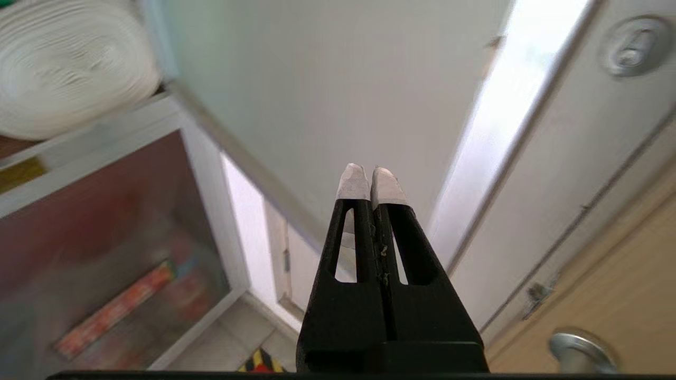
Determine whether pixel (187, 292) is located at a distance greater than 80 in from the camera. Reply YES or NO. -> NO.
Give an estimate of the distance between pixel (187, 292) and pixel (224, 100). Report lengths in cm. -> 64.8 cm.
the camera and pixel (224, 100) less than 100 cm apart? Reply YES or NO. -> YES.
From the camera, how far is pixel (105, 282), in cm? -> 71.6 cm.
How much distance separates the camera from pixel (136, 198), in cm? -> 67.8 cm.
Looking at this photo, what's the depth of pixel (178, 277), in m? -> 0.892 m.
